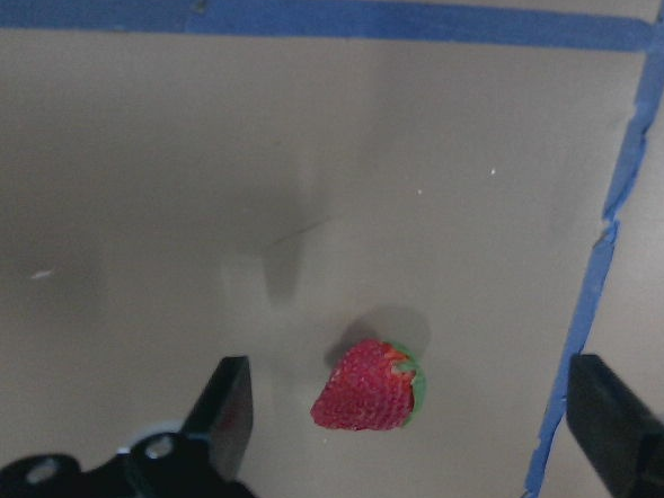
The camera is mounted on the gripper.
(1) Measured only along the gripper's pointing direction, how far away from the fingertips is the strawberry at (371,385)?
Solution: Around 7 millimetres forward.
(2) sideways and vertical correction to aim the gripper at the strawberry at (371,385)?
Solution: 11 millimetres left and 10 millimetres down, roughly.
